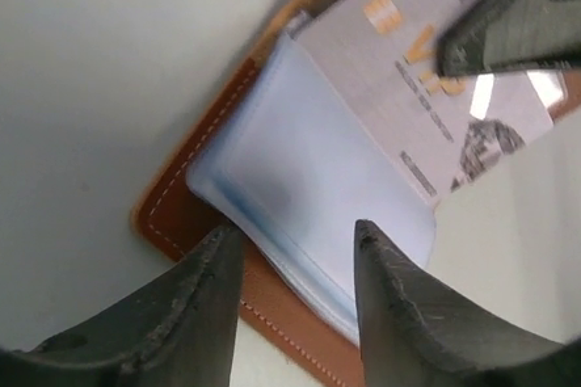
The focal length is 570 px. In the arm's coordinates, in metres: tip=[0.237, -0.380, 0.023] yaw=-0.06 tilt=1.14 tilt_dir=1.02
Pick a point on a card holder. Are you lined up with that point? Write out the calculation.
Card holder: at (176, 218)
Where the gripper would land if lowered vertically: (280, 233)
Offset right in the image ≈ -0.025 m
Offset up in the image ≈ 0.004 m
Image right, in the arm's axes = (cos(yaw), sin(yaw)) = (cos(-0.06), sin(-0.06)) = (0.998, -0.060)
Image up, in the arm's axes = (-sin(yaw), cos(yaw)) = (0.060, 0.998)
Move = offset right × image right + offset up × image up = -0.025 × (0.998, -0.060) + 0.004 × (0.060, 0.998) = (-0.025, 0.005) m
New position = tip + move = (0.237, -0.380) + (-0.025, 0.005) = (0.212, -0.375) m
Distance to move = √((-0.025)² + 0.005²) = 0.025 m
Lined up (within 0.02 m)? 0.025 ≥ 0.02, so no
